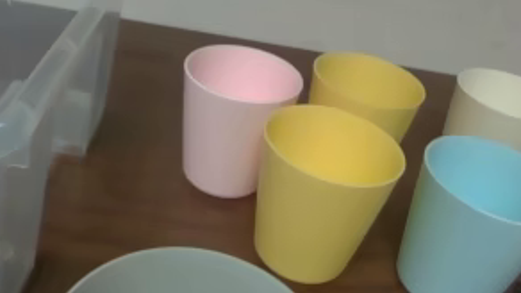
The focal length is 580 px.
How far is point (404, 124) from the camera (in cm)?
37.3
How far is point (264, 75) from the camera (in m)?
0.388
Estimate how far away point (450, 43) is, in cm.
61.7
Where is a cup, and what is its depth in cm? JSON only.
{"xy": [334, 158], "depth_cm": 34.2}
